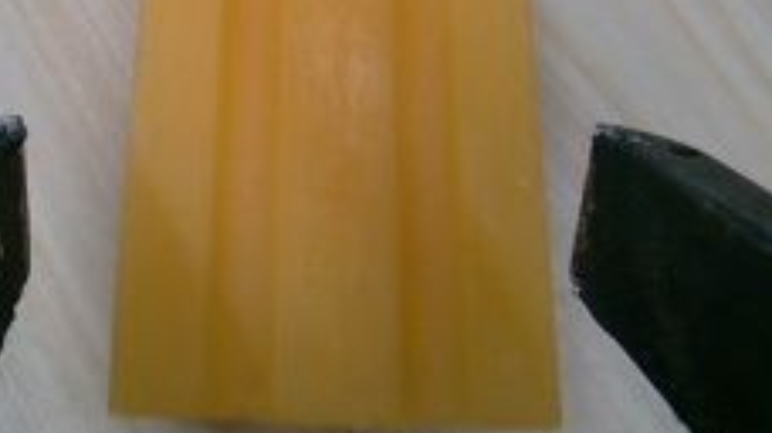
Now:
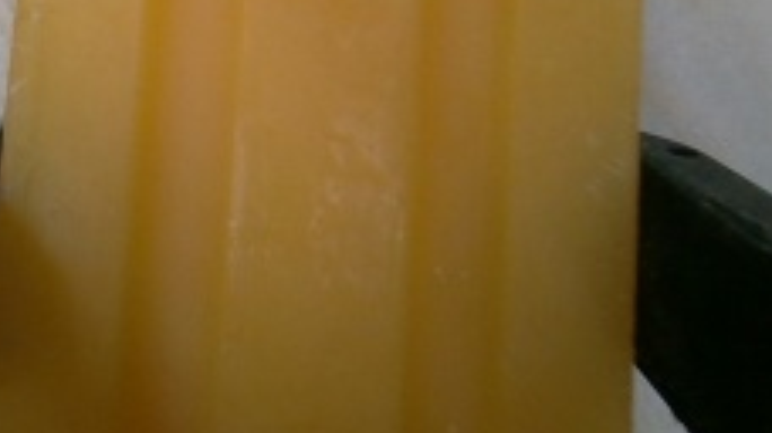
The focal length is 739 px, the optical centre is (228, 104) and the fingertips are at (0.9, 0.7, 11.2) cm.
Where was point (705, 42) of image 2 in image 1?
[587, 3]
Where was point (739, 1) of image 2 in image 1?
out of view
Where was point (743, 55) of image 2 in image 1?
[614, 11]
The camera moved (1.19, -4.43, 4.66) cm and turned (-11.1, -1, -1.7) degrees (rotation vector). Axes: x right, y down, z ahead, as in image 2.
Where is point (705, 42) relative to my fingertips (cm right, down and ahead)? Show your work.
In image 1: (587, 3)
Lens distortion: small
Without the rotation = (587, 3) rotated by (11.1, 1, 1.7) degrees = (625, -139)
Disparity in y = -139 - 42 = -181 px
Pixels from centre = -139 - 104 = -243 px
Depth = (focal length · move down - pixels from centre · move ahead) / disparity = (739 · (-4.43) - (-243) · 4.66) / (-181) = (-3273.77 - (-1132.38)) / (-181) = -2141.39 / (-181) = 11.8 cm
Right of the camera = (x - centre x) · depth / focal length = (705 - 228) · 11.8 / 739 = 7.6 cm
Down from the camera = (y - centre y) · depth / focal length = (42 - 104) · 11.8 / 739 = -1.0 cm
From the fingertips = (right, down, depth) - fingertips = (7.6, -1.0, 11.8) - (0.9, 0.7, 11.2) = (6.7, -1.7, 0.6) cm
Would closing now pinch that exact spot? no
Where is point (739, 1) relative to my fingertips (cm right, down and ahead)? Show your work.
In image 1: out of view, so can't triangulate
Depth ≈ 11.8 cm
Right of the camera = (x - centre x) · depth / focal length = (739 - 228) · 11.8 / 739 = 8.2 cm
Down from the camera = (y - centre y) · depth / focal length = (1 - 104) · 11.8 / 739 = -1.6 cm
From the fingertips = (right, down, depth) - fingertips = (8.2, -1.6, 11.8) - (0.9, 0.7, 11.2) = (7.3, -2.3, 0.6) cm
Would closing now pinch that exact spot? no
